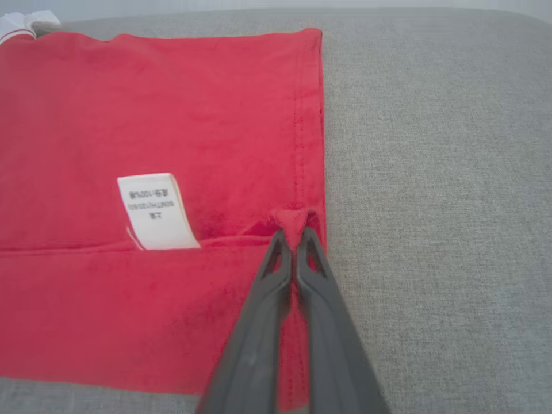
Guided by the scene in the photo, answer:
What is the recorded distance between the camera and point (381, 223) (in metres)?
0.15

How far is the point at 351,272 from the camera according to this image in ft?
0.47

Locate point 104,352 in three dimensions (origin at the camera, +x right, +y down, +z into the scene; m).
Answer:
(-0.081, 0.069, 0.135)

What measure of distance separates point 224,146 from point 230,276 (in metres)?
0.10

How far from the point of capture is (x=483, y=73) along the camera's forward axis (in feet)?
0.72

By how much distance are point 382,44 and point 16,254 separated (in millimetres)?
306

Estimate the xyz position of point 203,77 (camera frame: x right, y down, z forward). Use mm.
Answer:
(-56, -101, 235)

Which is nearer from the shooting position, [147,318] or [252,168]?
[147,318]

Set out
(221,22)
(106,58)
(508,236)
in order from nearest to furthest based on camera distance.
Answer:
(508,236) < (106,58) < (221,22)

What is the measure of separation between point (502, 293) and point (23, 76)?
1.253 ft

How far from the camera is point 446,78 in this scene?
21.8cm

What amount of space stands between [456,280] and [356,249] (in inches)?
2.13

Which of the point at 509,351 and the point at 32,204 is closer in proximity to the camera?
the point at 509,351

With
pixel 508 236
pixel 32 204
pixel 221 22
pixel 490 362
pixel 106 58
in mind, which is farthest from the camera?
pixel 221 22

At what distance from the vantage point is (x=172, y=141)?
0.662 ft

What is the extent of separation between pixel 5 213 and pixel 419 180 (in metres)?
0.26

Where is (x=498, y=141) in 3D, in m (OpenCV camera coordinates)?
(0.152, -0.045, 0.179)

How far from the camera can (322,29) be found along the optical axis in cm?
27.2

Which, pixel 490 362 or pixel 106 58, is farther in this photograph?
pixel 106 58

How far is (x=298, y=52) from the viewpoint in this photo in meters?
0.24

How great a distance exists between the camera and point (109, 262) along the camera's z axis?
15.2 centimetres

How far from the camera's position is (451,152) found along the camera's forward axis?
0.18 metres

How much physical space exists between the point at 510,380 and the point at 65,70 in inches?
14.61
